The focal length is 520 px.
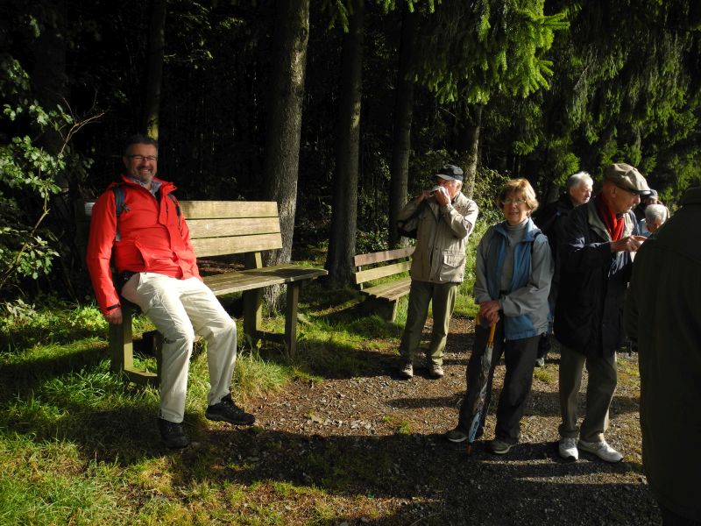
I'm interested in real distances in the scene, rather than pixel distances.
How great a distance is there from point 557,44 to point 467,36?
3.37 metres

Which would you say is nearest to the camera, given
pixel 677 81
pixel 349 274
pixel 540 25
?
pixel 540 25

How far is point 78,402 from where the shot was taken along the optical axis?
3441 millimetres

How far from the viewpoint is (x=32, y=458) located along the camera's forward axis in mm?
2889

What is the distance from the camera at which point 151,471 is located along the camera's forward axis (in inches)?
118

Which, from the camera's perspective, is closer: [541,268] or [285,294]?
[541,268]

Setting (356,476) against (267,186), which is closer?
(356,476)

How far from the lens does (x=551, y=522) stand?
9.58 feet

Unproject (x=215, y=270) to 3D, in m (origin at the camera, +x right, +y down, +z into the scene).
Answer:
(-2.34, 0.13, 9.02)

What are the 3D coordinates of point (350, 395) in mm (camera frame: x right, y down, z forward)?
(-4, 1137, 4438)

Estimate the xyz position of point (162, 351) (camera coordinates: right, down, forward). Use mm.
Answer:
(-1203, 564, 3316)

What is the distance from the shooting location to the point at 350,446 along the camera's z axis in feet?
11.8

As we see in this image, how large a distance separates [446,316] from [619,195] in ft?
6.82

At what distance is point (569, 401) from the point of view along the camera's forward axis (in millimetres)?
3605

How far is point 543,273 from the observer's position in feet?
11.4

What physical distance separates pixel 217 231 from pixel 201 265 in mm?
4908

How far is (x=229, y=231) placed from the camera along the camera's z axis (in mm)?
4758

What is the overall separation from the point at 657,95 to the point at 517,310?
997 centimetres

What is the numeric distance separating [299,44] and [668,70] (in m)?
7.78

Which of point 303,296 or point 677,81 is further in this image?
point 677,81

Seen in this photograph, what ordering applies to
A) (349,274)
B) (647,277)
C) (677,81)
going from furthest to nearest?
(677,81), (349,274), (647,277)

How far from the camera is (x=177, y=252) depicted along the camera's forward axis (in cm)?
369

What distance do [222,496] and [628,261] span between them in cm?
293
